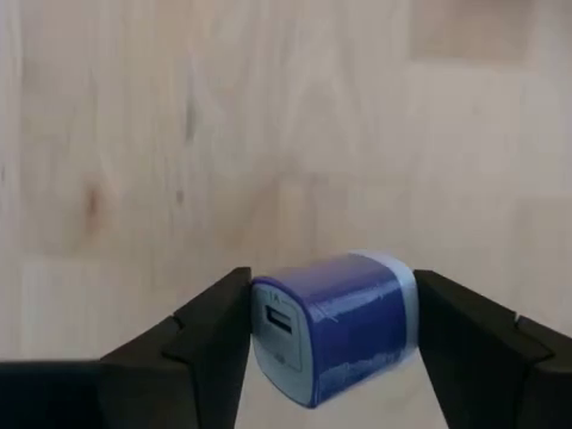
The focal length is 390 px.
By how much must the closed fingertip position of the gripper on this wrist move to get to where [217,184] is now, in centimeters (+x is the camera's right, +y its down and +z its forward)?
(-3.8, -3.0, 3.5)

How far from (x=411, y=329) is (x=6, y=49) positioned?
161 millimetres

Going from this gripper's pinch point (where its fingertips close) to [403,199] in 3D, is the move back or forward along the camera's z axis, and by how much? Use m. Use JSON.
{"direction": "forward", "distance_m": 0.038}

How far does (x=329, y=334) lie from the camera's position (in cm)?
8.2

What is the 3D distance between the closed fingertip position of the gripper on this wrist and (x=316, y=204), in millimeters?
43

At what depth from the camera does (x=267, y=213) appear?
0.145 metres

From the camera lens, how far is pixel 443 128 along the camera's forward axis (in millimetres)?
146

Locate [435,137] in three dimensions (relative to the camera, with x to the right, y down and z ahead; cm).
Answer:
(5.7, -2.9, 14.6)

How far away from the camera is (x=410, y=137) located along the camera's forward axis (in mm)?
146

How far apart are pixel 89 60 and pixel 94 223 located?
0.059 m

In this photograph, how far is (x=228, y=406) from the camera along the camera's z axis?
7.8cm

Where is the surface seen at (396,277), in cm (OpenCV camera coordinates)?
(2.7, 1.5, 9.4)

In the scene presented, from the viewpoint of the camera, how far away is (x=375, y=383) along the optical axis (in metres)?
0.150

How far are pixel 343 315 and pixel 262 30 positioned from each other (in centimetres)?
10.9

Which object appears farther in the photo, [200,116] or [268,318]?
[200,116]

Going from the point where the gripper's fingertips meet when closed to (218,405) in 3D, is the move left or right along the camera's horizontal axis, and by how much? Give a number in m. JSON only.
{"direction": "left", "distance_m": 0.025}

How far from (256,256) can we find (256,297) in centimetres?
5.2

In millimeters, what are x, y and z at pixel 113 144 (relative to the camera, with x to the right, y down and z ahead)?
(-62, -25, 140)

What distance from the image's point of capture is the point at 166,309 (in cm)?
14.5

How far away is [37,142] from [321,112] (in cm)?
10.3

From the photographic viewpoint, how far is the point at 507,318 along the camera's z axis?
0.234 feet

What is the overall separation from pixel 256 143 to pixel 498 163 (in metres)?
0.094

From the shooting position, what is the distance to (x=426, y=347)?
9.1 centimetres

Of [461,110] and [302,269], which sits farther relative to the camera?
[461,110]

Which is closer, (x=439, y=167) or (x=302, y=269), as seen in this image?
(x=302, y=269)
